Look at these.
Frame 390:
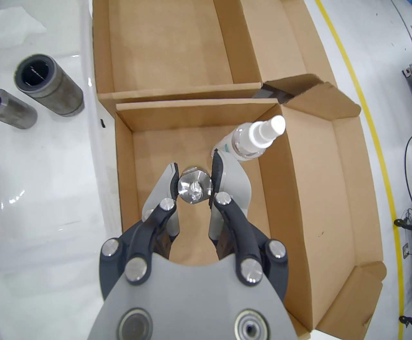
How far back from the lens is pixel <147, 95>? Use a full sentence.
Looking through the camera, pixel <147, 95> is about 7.1 inches away.

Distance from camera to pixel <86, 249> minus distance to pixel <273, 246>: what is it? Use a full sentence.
Along the viewing axis, pixel <86, 249> lies beyond pixel <273, 246> by 5.5 inches.

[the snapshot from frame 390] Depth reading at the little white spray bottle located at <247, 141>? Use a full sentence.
Seen from the camera, the little white spray bottle located at <247, 141> lies at a depth of 5.8 inches.

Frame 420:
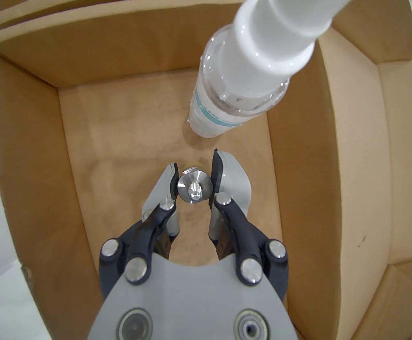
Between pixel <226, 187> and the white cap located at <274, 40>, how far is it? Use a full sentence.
The white cap located at <274, 40> and pixel <226, 187> sit about 3.0 inches from each other.

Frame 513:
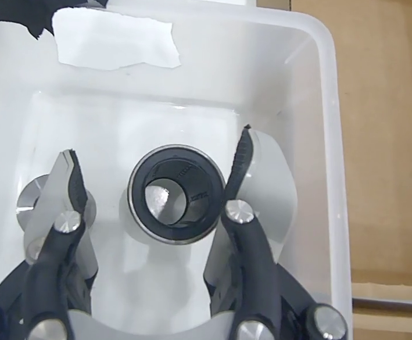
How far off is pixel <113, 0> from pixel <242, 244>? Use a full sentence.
The actual distance between pixel <242, 244> and pixel <113, 0> is close to 5.0 inches.

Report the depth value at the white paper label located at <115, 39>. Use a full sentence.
From the viewpoint of this photo, the white paper label located at <115, 39> is 6.0 inches away.

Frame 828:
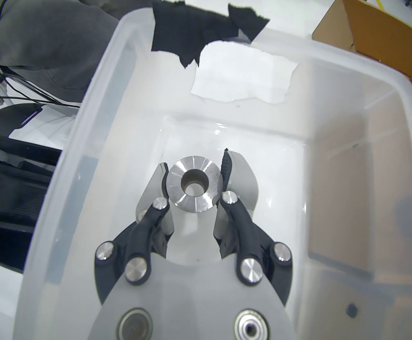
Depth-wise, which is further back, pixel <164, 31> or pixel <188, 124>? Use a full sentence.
Comparing how far pixel <164, 31> and pixel <188, 124> are from the camera, the farther is pixel <188, 124>.

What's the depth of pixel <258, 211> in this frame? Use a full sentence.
The scene depth at pixel <258, 211> is 6.3 inches.

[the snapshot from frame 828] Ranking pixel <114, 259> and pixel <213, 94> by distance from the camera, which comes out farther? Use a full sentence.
For pixel <114, 259> versus pixel <213, 94>, the deeper object is pixel <213, 94>.

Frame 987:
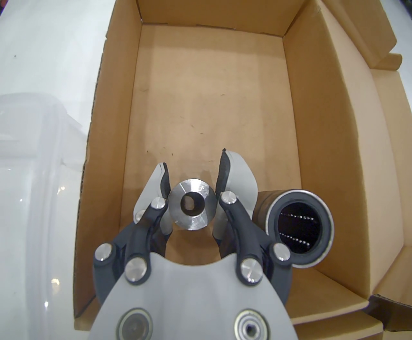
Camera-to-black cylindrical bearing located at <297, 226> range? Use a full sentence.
The distance from the camera to the black cylindrical bearing located at <297, 226> comes out to 4.7 inches.

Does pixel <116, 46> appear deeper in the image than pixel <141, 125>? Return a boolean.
false

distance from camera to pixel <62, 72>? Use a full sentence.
Pixel <62, 72> sits 7.2 inches from the camera.

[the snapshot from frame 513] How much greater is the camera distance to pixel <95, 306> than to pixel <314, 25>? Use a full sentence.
The range offset of pixel <95, 306> beyond pixel <314, 25> is 1.7 inches.

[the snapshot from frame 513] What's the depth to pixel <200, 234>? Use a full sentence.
Measured from the camera, pixel <200, 234> is 5.6 inches away.

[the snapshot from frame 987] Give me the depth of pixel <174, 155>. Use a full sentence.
The distance from the camera to pixel <174, 155> is 6.8 inches.

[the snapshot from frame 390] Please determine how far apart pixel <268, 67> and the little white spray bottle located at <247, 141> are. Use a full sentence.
Pixel <268, 67> and the little white spray bottle located at <247, 141> sit about 6.1 inches from each other.

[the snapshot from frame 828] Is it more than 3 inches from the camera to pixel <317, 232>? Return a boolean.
true

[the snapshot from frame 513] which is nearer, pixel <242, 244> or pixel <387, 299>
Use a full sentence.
For pixel <242, 244> versus pixel <387, 299>, closer to the camera is pixel <242, 244>.

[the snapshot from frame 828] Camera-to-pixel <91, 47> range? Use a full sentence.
The estimated depth of pixel <91, 47> from the camera is 10.2 inches.

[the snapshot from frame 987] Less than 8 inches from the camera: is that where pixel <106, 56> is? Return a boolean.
true

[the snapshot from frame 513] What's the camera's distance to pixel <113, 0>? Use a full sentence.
In camera coordinates, pixel <113, 0> has a depth of 4.9 inches.

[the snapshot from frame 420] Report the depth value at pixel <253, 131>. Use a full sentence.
The z-distance from the camera to pixel <253, 131> is 6.4 inches.

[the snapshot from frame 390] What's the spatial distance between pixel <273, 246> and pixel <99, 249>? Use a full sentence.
Between pixel <273, 246> and pixel <99, 249>, the distance is 9.7 inches.

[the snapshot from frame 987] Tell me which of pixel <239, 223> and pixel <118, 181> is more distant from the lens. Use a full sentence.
Between pixel <239, 223> and pixel <118, 181>, the object deeper in the scene is pixel <118, 181>.

